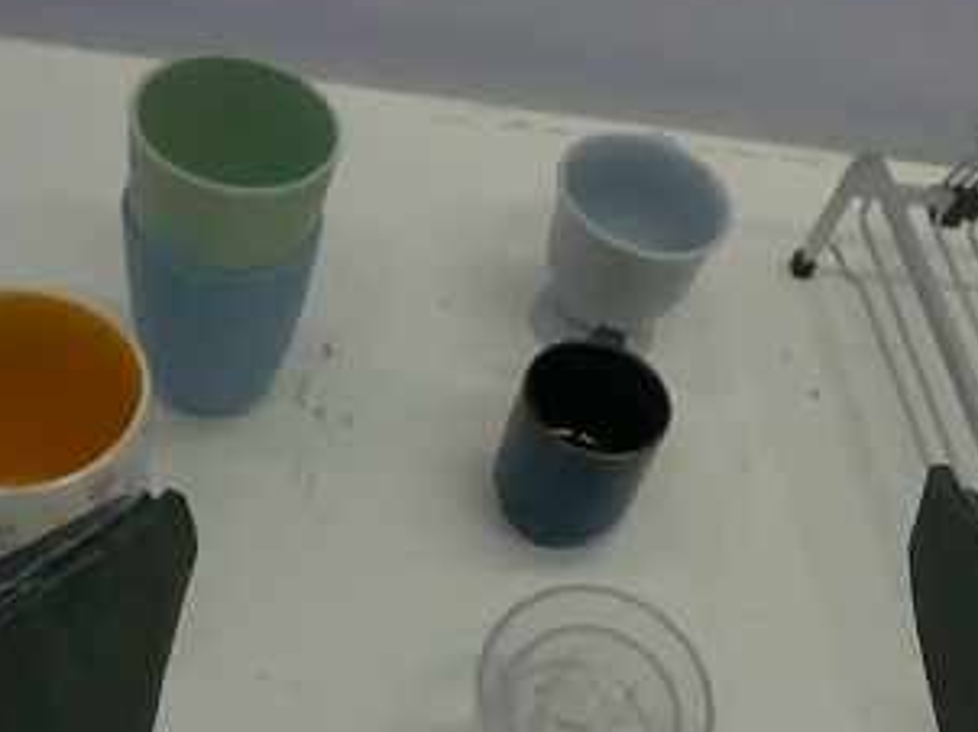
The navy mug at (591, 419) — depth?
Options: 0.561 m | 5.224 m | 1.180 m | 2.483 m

0.561 m

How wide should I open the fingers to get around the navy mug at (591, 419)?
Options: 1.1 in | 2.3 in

2.3 in

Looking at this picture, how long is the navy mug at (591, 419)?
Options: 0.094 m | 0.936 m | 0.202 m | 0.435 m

0.094 m

